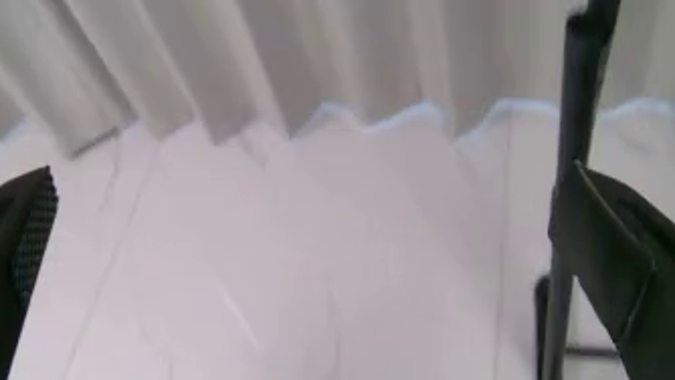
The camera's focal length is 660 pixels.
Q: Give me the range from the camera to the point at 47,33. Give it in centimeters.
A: About 140.1 centimeters.
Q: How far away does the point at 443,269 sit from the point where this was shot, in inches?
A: Depth: 49.3 inches.
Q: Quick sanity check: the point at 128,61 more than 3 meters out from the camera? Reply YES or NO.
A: NO
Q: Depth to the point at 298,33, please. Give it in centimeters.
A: About 134.6 centimeters.
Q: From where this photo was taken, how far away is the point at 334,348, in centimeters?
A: Looks like 119.8 centimeters.
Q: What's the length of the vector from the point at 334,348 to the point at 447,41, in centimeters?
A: 60.6 centimeters or so.
